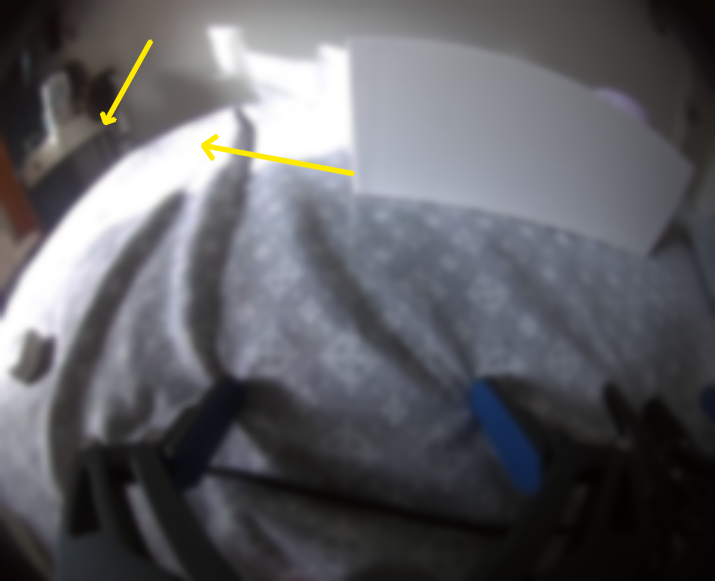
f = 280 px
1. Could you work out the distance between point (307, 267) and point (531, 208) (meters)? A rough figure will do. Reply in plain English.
0.16m or so.
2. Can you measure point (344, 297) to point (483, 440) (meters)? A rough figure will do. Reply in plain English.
That's roughly 0.09m.
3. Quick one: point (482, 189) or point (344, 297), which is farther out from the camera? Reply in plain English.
It would be point (482, 189).
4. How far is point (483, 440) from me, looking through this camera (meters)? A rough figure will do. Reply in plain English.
Approximately 0.10m.
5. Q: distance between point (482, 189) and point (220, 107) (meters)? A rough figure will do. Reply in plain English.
approx 0.72m
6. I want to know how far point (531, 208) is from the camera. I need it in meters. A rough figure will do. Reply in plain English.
About 0.16m.
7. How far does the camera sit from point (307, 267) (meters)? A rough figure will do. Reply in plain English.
Looks like 0.14m.
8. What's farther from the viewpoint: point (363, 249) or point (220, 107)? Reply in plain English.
point (220, 107)
